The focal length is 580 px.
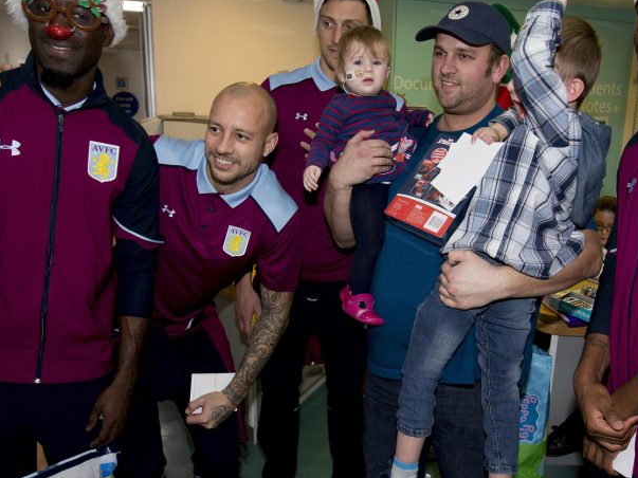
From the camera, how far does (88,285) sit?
5.98 feet

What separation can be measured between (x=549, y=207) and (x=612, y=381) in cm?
49

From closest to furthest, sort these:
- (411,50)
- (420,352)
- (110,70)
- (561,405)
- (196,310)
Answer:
(420,352)
(196,310)
(561,405)
(411,50)
(110,70)

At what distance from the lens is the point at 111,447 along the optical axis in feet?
6.45

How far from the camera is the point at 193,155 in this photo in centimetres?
214

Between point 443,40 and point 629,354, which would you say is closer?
point 629,354

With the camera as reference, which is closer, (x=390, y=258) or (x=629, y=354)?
(x=629, y=354)

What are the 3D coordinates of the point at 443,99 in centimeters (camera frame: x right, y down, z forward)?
(36, -40, 165)

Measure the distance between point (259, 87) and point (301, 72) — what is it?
1.39 ft

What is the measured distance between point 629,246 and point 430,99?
17.3ft

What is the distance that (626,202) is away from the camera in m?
1.45

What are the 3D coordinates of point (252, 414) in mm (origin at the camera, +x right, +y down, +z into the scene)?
(-368, 995, 3348)

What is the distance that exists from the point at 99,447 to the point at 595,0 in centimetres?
639

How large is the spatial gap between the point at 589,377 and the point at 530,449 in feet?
4.59

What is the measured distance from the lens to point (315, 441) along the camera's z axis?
340 centimetres

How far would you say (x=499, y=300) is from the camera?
1.57 m

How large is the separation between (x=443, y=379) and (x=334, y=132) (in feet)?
3.02

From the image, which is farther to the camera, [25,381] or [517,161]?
[25,381]

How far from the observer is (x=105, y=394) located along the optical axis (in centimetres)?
192

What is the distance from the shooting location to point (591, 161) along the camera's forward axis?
55.9 inches

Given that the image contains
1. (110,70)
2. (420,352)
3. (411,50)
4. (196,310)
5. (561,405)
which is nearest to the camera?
(420,352)

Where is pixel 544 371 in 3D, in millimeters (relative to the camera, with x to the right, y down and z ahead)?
(1121, 661, 2764)

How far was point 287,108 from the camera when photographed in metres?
2.48
